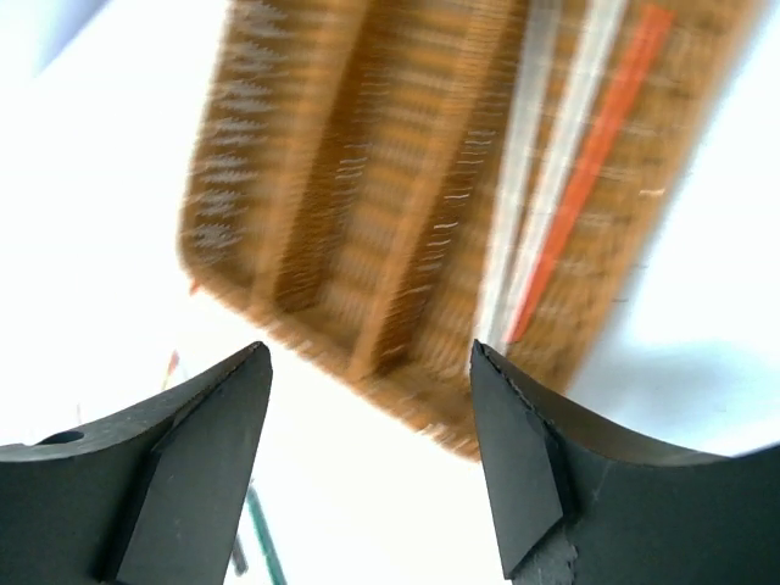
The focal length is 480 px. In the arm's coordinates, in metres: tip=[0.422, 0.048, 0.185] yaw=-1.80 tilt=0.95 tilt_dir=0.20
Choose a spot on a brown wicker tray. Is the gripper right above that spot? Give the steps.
Brown wicker tray: at (336, 212)
Spot straight below the gripper: (515, 315)
Error right in the picture ≈ -0.124 m
Error up in the picture ≈ 0.068 m
Picture right, in the arm's axes = (cos(yaw), sin(yaw)) = (cos(-1.80), sin(-1.80)) = (-0.227, -0.974)
Picture up, in the arm's axes = (-sin(yaw), cos(yaw)) = (0.974, -0.227)
Move = error right · picture right + error up · picture up = -0.124 · (-0.227, -0.974) + 0.068 · (0.974, -0.227) = (0.094, 0.105) m
New position = tip + move = (0.422, 0.048) + (0.094, 0.105) = (0.516, 0.153) m
Length of the move = √(0.094² + 0.105²) = 0.141 m
Lined up (within 0.02 m)? 0.141 ≥ 0.02, so no
